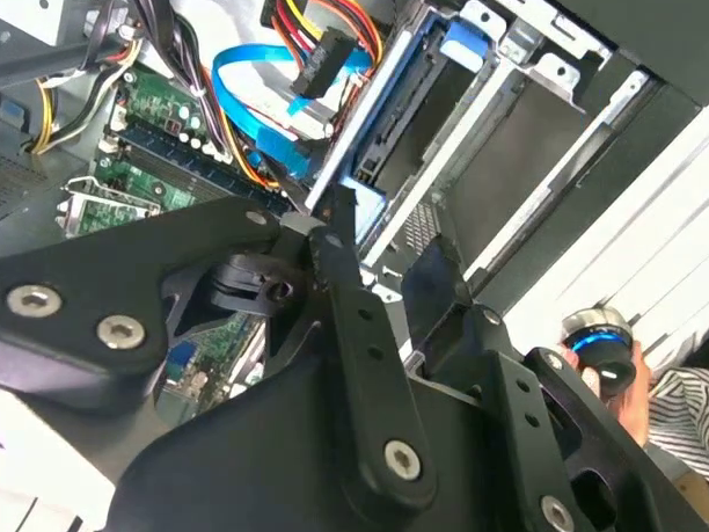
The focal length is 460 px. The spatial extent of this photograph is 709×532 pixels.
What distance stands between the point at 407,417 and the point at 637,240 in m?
0.39

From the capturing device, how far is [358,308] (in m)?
0.09

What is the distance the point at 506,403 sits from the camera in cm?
8.4

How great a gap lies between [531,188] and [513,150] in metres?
0.08

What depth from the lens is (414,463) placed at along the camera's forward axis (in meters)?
0.06

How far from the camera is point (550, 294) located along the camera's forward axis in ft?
1.37

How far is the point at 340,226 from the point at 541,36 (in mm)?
109

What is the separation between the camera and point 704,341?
0.68m

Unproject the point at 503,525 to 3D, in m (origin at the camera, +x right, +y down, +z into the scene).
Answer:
(0.022, 0.038, 0.067)

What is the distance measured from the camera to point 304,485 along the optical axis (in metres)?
0.06

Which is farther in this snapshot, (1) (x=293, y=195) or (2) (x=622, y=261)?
(2) (x=622, y=261)

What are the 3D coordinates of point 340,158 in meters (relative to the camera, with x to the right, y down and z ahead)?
(-0.006, -0.048, 0.206)

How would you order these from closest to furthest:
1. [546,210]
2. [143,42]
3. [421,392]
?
[421,392] → [546,210] → [143,42]

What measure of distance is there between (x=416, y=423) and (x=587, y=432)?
0.05m

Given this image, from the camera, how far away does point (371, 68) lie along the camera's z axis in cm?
23.7

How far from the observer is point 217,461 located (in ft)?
0.19

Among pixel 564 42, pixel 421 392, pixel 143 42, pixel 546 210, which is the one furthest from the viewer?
pixel 143 42

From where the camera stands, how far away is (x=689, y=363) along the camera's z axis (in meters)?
0.69

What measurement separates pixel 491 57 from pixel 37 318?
173 mm

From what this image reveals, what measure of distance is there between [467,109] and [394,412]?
148mm

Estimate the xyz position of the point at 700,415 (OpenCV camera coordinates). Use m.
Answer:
(0.524, 0.227, 0.689)

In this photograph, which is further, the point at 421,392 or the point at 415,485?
the point at 421,392

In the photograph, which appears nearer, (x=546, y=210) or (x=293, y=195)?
(x=546, y=210)
